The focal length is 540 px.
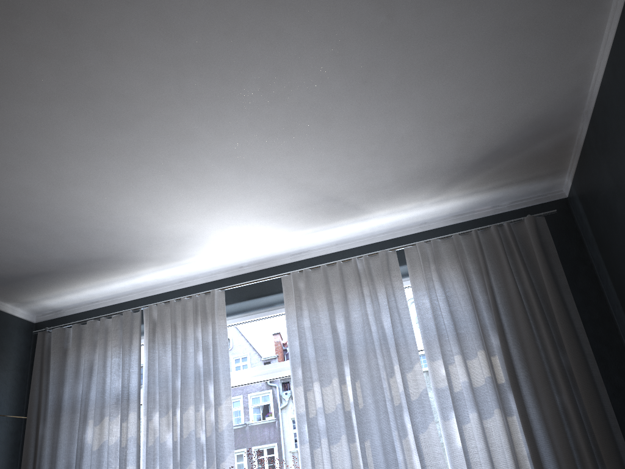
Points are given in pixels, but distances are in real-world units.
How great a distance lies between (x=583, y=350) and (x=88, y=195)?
9.82 feet

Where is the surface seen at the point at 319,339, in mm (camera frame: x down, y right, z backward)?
(636, 46, -3583)

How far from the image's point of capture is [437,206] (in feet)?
12.2

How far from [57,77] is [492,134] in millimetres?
2235

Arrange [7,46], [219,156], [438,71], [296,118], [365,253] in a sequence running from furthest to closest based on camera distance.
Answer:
1. [365,253]
2. [219,156]
3. [296,118]
4. [438,71]
5. [7,46]

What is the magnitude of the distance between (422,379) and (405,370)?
0.12 meters

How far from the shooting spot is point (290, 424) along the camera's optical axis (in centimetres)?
384

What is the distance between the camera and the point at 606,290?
338 centimetres

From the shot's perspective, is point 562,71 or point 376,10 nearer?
point 376,10

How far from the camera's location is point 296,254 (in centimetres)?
410

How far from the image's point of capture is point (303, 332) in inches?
143

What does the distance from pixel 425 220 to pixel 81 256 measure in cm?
243

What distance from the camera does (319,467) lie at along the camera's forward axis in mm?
3252

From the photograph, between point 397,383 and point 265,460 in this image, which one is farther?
point 265,460

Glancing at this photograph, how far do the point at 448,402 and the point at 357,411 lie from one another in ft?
1.82

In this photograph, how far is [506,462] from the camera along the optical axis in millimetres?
3024

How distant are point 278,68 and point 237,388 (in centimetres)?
253

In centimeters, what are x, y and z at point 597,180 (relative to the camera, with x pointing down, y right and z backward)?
(-36, 162, -308)

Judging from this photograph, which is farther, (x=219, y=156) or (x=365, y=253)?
(x=365, y=253)

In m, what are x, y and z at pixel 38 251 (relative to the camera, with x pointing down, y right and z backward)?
(0.06, -1.82, -3.60)

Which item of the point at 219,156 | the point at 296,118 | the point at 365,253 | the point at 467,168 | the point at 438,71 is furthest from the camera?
the point at 365,253

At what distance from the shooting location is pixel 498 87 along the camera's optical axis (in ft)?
8.87

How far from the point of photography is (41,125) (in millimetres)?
2541
